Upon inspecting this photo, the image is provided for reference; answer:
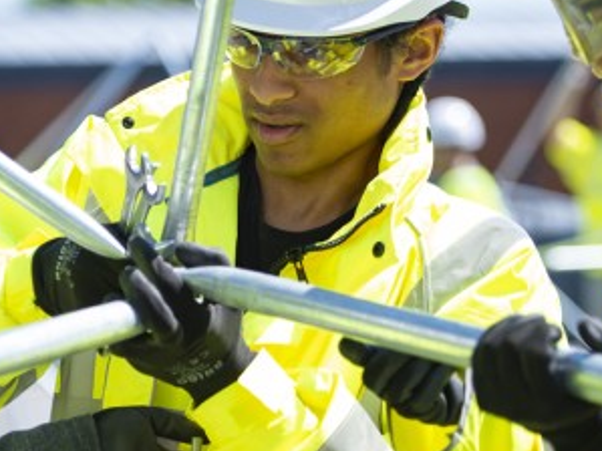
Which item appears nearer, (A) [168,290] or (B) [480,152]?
(A) [168,290]

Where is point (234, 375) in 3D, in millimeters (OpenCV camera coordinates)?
(-97, 218, 2662)

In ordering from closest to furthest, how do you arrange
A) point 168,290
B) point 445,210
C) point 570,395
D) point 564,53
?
1. point 570,395
2. point 168,290
3. point 445,210
4. point 564,53

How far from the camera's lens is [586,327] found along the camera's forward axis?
90.8 inches

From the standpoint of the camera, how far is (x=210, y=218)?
3086 mm

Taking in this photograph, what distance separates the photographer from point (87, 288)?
105 inches

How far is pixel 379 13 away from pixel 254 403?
0.79 meters

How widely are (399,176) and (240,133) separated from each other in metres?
0.35

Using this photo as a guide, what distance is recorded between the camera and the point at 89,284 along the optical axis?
8.79 feet

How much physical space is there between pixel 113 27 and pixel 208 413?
1598 centimetres

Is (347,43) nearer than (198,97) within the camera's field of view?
No

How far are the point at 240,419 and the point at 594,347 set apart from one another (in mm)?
608

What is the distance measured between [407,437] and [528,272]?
354 mm

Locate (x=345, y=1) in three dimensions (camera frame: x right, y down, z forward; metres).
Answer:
(0.07, -0.38, 3.11)

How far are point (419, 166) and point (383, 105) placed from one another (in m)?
0.16

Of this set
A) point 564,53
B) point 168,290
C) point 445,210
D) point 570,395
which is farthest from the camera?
point 564,53

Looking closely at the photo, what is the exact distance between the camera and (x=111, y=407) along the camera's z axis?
9.60 feet

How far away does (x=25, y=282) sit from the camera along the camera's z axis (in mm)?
2868

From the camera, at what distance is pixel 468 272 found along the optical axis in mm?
2973

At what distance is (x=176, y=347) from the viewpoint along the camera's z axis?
8.32 ft

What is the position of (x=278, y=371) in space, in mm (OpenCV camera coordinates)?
(-33, 219, 2749)

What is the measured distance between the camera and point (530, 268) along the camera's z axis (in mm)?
3014

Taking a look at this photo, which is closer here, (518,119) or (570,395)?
(570,395)
